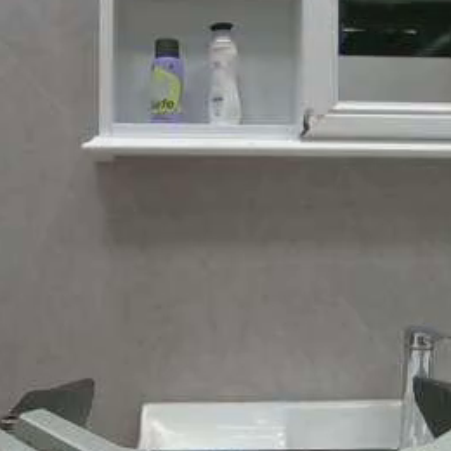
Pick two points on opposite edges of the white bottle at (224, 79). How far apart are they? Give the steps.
True size ≈ 14.3 cm
Edges: (224, 23), (224, 124)
Size in the image = 124 - 23 = 101 px
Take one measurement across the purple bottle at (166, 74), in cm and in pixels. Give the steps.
True size ≈ 11.7 cm
Edges: (166, 39), (166, 122)
Size in the image = 122 - 39 = 83 px
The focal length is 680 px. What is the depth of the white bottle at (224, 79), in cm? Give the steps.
Distance = focal length * true size / size in the image = 680 * 14.3 / 101 = 96.3 cm
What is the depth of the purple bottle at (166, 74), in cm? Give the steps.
Distance = focal length * true size / size in the image = 680 * 11.7 / 83 = 95.9 cm
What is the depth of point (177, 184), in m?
1.028
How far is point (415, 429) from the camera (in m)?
0.954
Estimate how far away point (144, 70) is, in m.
1.024
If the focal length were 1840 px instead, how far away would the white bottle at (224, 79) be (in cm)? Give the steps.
Distance = focal length * true size / size in the image = 1840 * 14.3 / 101 = 260.5 cm
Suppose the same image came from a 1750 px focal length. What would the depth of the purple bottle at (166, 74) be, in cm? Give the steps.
Distance = focal length * true size / size in the image = 1750 * 11.7 / 83 = 246.7 cm
